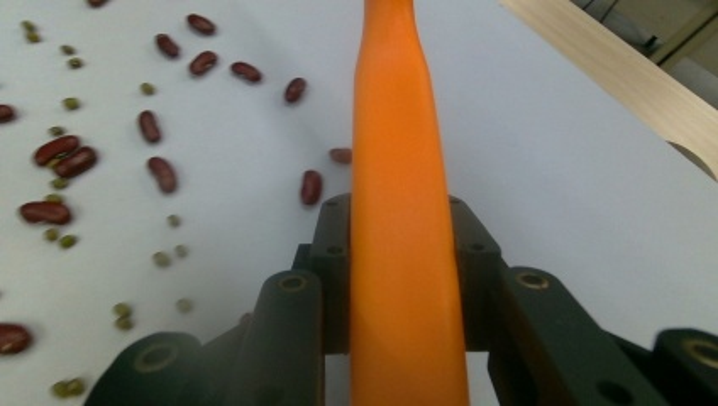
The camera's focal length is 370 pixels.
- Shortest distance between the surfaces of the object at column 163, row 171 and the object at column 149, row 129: 1 cm
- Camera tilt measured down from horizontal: 61 deg
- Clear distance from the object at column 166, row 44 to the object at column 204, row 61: 1 cm
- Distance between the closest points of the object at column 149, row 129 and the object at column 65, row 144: 2 cm
